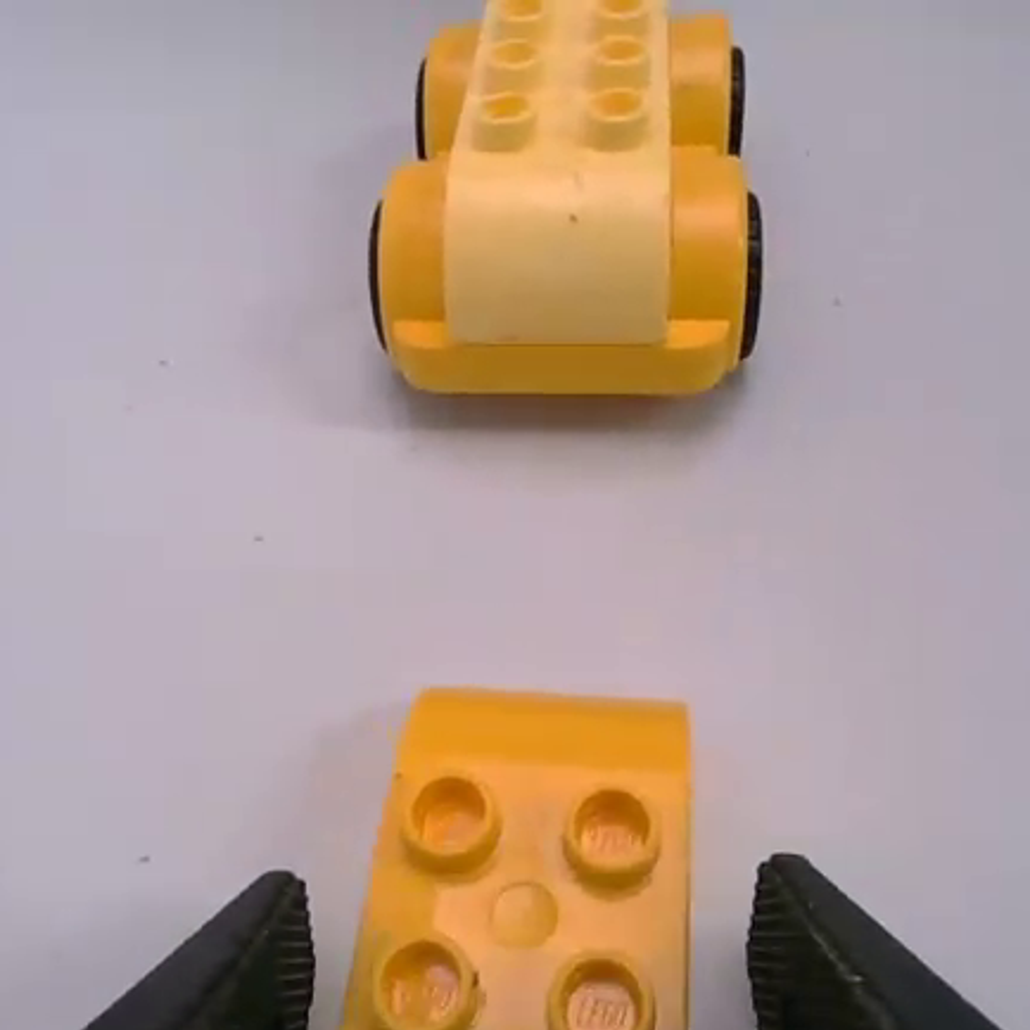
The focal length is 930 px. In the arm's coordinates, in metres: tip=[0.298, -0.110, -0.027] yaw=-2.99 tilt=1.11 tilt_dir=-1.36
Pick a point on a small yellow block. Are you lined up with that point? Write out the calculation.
Small yellow block: at (518, 952)
Where the gripper would land if lowered straight down: (530, 914)
Gap right in the image ≈ 0.000 m
Gap up in the image ≈ -0.005 m
Image right, in the arm's axes = (cos(yaw), sin(yaw)) = (cos(-2.99), sin(-2.99)) = (-0.989, -0.151)
Image up, in the arm's axes = (-sin(yaw), cos(yaw)) = (0.151, -0.989)
Move = gap right * image right + gap up * image up = 0.000 * (-0.989, -0.151) + (-0.005) * (0.151, -0.989) = (-0.001, 0.005) m
Target = tip + move = (0.298, -0.110) + (-0.001, 0.005) = (0.297, -0.105) m
Distance to move = sqrt((-0.001)^2 + 0.005^2) = 0.005 m
Lined up (within 0.02 m)? 0.005 < 0.02, so yes
